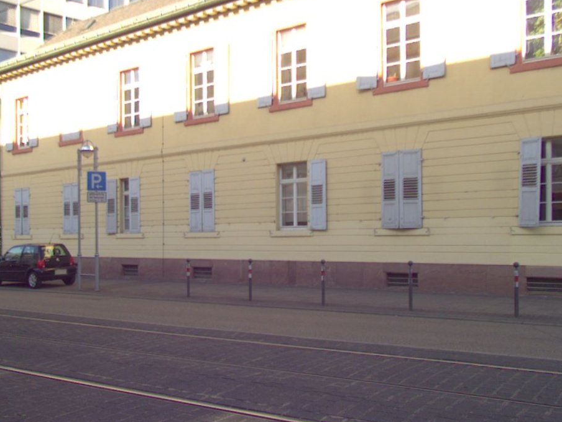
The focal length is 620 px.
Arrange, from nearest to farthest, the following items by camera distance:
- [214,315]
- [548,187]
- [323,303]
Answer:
[214,315], [323,303], [548,187]

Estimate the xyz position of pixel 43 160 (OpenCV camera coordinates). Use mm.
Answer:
(-10154, -2102, 25684)

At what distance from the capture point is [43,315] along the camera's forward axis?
1183 cm

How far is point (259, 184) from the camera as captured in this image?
19573 mm

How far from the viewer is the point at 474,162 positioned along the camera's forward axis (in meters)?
16.1

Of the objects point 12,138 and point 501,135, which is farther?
point 12,138

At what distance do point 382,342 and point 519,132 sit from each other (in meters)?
8.43

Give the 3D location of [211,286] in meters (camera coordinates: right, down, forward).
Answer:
(-2.23, 2.33, 19.52)

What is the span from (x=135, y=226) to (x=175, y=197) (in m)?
2.21

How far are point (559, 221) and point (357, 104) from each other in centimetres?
591

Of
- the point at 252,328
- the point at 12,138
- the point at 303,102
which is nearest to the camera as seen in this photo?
the point at 252,328

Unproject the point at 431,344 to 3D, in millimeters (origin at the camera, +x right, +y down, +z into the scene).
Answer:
(2096, 1829, 8968)

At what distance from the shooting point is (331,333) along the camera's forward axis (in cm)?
1010

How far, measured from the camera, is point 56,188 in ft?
82.7

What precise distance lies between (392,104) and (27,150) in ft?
54.8

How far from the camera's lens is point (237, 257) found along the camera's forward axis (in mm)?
19954

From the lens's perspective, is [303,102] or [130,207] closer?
[303,102]

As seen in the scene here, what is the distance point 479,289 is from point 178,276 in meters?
9.96

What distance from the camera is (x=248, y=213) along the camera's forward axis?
19766 mm

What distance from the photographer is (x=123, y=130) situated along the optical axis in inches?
918

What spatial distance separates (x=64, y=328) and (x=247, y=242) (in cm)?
1022

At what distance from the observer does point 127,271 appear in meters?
22.9
